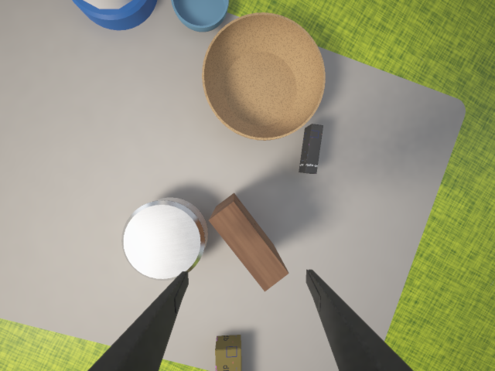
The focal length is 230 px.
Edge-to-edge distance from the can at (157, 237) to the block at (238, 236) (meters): 0.018
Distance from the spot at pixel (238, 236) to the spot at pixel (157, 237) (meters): 0.093
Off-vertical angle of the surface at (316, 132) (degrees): 90
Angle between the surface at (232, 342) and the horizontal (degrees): 90
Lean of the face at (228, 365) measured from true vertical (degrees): 90
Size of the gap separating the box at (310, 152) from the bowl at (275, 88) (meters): 0.007
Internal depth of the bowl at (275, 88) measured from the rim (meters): 0.032
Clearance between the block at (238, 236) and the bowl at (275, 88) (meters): 0.061
